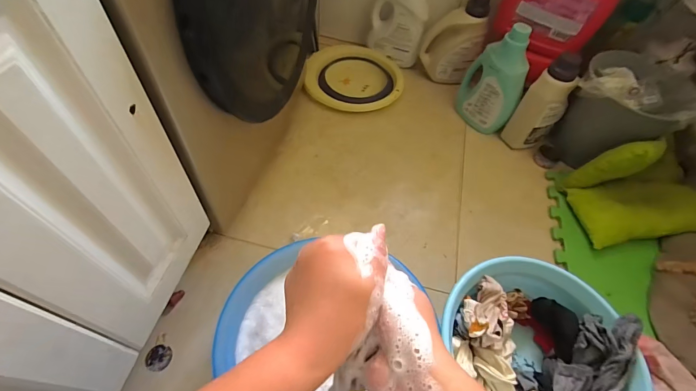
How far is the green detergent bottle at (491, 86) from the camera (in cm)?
96.5
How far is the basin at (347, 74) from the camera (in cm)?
111.5
